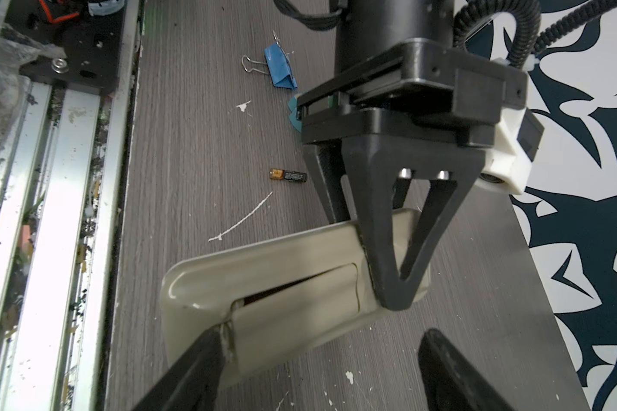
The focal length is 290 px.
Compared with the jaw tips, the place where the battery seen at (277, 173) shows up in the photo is higher.
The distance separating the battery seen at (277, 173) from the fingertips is 22.6 cm.
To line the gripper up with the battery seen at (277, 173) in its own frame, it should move 4.5 cm to the left and 4.8 cm down.
